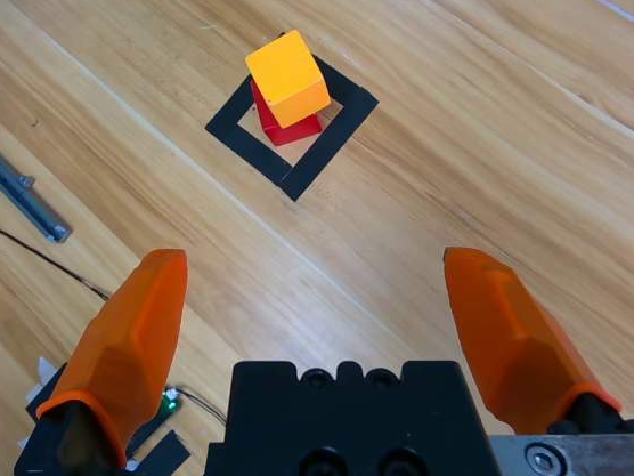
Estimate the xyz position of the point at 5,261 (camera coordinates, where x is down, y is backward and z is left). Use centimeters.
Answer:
(2.2, -38.6, 28.0)

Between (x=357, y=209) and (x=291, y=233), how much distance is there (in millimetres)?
54

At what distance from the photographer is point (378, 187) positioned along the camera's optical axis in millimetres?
344

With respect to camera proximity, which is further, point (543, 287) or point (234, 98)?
point (234, 98)

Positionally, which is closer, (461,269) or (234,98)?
(461,269)

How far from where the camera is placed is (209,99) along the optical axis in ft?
1.223

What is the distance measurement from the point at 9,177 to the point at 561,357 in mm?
438

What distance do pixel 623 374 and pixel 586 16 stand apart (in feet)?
0.840

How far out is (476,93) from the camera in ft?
1.115

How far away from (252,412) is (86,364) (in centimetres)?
4.1

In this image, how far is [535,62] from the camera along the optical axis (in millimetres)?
335

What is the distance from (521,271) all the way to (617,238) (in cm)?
6.7

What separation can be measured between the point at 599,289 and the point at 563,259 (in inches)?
1.18

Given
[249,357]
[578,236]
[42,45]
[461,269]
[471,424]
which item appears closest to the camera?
[471,424]

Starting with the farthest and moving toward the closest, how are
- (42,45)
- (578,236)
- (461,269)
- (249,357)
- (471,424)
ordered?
(42,45) → (249,357) → (578,236) → (461,269) → (471,424)

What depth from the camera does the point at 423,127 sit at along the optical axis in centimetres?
34.3

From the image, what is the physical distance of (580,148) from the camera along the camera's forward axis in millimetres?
324

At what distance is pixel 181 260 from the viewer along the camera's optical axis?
13.4cm

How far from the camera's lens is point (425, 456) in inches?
2.63

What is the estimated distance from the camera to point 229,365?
13.66 inches

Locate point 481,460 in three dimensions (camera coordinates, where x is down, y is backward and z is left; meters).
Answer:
(0.033, -0.066, -0.024)

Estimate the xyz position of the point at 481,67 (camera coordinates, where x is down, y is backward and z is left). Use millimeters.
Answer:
(-128, -341, -124)

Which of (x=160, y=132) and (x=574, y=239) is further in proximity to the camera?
(x=160, y=132)
